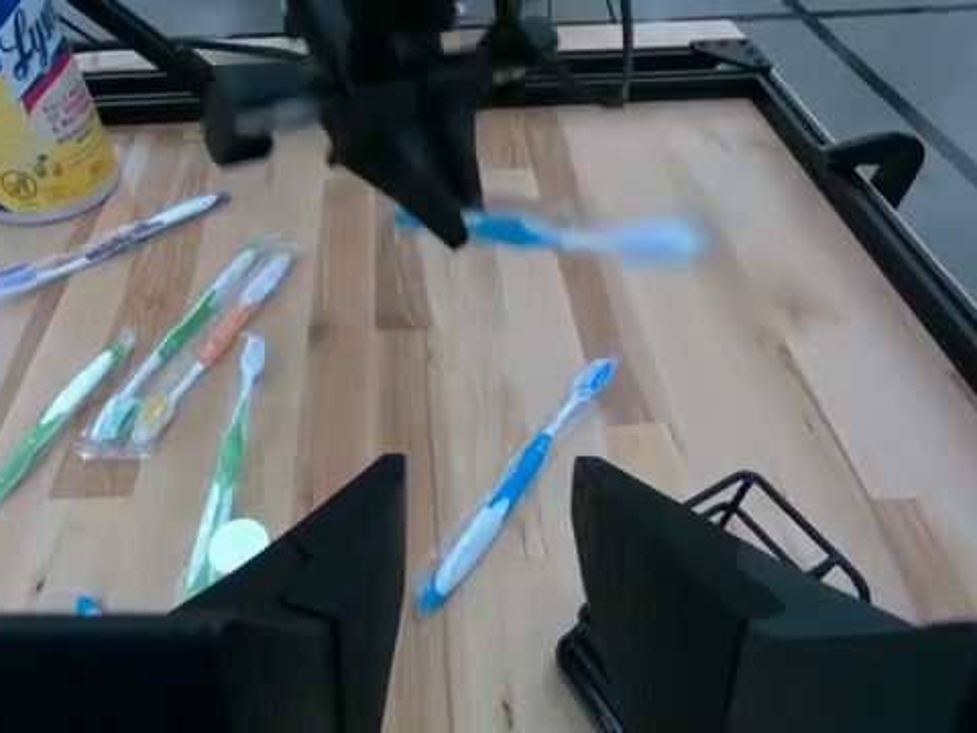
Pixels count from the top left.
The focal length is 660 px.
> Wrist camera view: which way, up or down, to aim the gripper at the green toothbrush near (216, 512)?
Down
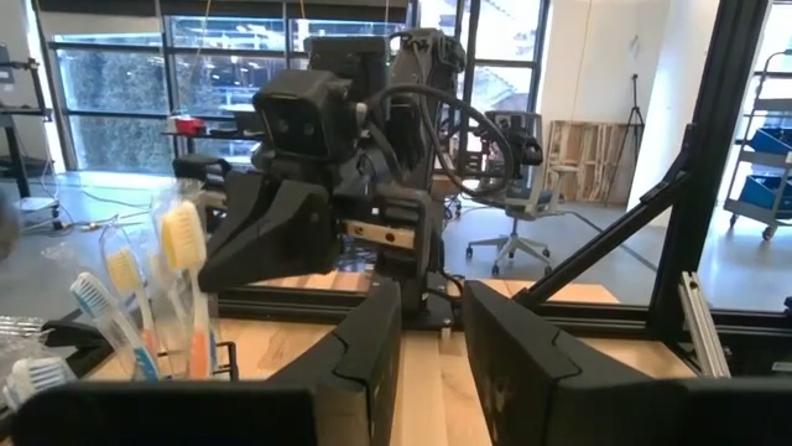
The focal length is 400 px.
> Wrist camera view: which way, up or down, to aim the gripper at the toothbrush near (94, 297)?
Down
